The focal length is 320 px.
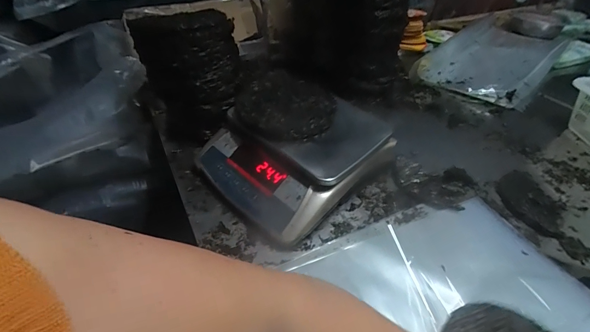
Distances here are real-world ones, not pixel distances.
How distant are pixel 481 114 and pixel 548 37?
0.732m

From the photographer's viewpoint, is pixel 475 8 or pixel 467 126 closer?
pixel 467 126

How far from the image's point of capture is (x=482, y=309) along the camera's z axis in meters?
0.345

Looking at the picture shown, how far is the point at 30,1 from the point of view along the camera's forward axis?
762 mm

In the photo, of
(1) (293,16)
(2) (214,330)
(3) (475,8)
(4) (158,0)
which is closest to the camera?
(2) (214,330)

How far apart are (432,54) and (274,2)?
1.725 feet

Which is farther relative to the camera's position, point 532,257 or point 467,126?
point 467,126

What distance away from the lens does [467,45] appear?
3.820ft

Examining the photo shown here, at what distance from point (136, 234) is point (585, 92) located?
1001mm

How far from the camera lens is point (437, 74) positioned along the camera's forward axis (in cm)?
103.3

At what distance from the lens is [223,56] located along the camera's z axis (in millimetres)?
668

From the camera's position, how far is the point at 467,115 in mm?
865

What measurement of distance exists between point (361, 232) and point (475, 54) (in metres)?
1.038

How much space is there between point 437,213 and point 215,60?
0.533 metres

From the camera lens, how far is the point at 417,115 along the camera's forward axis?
87.9cm

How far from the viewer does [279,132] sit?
1.921 ft

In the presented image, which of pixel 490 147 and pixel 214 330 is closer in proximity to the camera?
pixel 214 330

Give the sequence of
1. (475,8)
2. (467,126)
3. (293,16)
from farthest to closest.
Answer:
(475,8)
(293,16)
(467,126)

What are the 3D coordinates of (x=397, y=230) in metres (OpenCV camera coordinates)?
(0.179, 0.113, 0.556)

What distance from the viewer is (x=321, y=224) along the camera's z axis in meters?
0.572

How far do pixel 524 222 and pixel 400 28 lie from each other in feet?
1.701

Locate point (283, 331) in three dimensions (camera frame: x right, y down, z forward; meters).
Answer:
(-0.009, 0.130, 0.249)

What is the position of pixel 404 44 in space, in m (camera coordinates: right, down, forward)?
(0.402, -0.447, 1.168)
